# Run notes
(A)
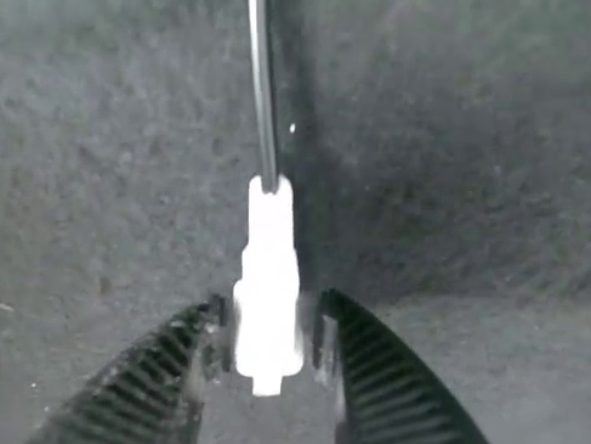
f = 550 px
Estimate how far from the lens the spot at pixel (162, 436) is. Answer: 9 cm
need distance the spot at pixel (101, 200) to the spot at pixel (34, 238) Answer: 2 cm
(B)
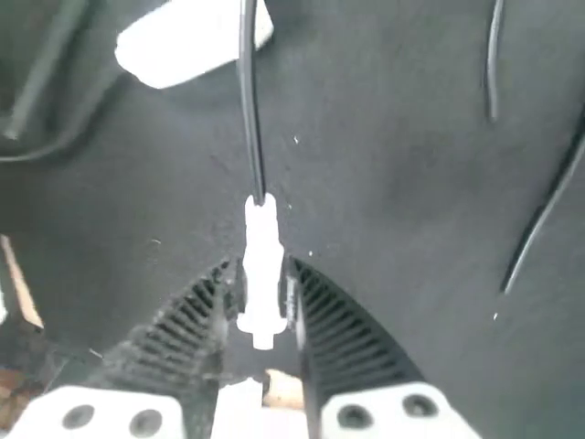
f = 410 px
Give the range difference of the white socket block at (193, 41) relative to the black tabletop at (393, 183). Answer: -5 cm
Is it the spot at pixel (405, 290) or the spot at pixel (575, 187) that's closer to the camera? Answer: the spot at pixel (575, 187)
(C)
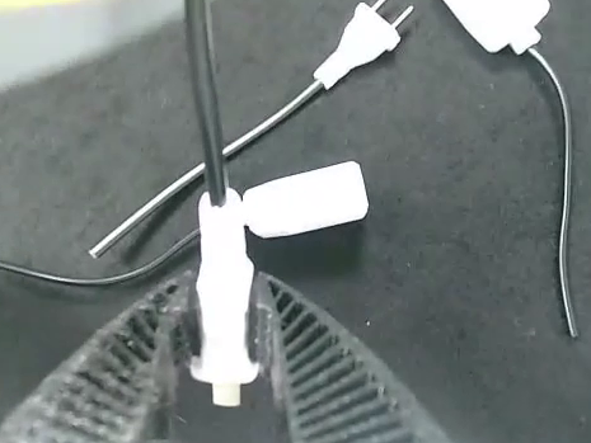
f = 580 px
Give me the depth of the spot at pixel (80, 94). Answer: 27 cm
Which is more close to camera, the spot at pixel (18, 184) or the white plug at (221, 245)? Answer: the white plug at (221, 245)
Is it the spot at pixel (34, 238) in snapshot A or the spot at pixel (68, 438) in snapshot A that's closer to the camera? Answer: the spot at pixel (68, 438) in snapshot A
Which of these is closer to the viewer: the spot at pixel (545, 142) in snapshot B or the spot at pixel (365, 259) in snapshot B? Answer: the spot at pixel (545, 142) in snapshot B
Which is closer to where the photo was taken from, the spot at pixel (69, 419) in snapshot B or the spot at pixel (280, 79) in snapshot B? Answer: the spot at pixel (69, 419) in snapshot B
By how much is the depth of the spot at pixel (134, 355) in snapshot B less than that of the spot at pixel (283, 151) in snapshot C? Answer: 17 cm
